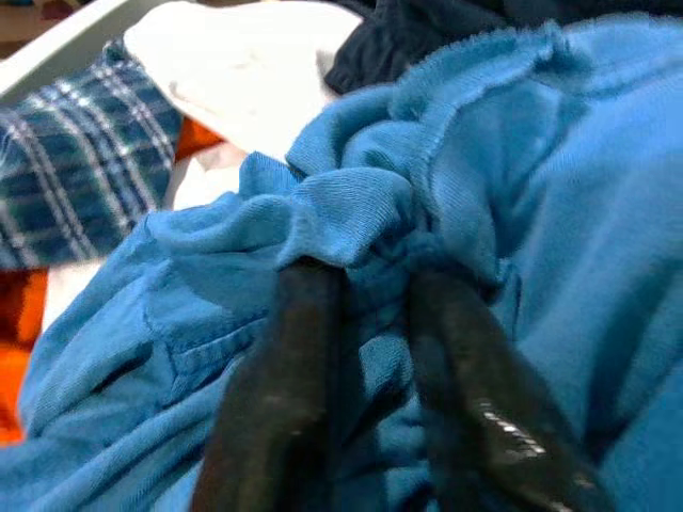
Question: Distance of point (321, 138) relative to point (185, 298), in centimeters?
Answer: Roughly 5.6 centimeters.

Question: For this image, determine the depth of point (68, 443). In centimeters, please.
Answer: Estimated at 10.7 centimeters.

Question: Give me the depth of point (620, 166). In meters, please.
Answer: Somewhere near 0.081 meters.

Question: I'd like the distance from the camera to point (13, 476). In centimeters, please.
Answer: Its depth is about 10.6 centimeters.

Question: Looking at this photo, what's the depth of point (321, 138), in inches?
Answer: Roughly 4.5 inches from the viewpoint.

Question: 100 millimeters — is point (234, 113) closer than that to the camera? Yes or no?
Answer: No.

